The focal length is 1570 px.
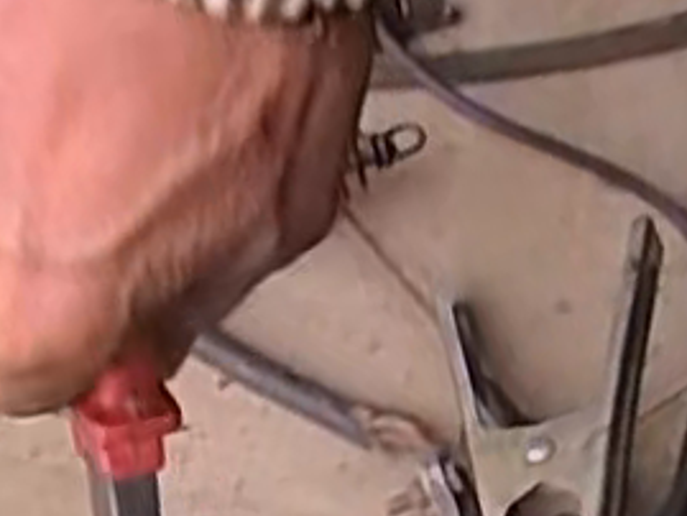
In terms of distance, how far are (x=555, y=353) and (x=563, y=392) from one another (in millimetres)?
16

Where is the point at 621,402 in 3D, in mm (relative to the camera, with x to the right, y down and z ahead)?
(91, 47, 516)

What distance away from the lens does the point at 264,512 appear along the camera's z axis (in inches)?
21.67

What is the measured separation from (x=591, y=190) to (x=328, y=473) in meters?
0.160

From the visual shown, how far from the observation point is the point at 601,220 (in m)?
0.619

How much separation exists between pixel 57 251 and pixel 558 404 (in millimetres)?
362

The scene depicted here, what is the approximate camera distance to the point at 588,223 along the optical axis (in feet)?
2.032

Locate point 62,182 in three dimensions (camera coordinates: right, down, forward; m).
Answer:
(-0.044, -0.012, 0.246)

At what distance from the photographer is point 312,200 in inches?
10.65

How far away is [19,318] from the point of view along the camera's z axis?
255 millimetres

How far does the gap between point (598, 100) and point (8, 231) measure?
0.438 metres

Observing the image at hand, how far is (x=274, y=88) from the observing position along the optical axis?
247mm

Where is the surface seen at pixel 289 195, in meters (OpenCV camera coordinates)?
(-0.009, -0.010, 0.265)

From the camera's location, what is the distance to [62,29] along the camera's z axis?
0.237 meters

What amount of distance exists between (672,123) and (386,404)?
178mm

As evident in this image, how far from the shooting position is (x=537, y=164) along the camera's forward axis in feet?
2.036

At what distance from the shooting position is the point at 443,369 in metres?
0.588
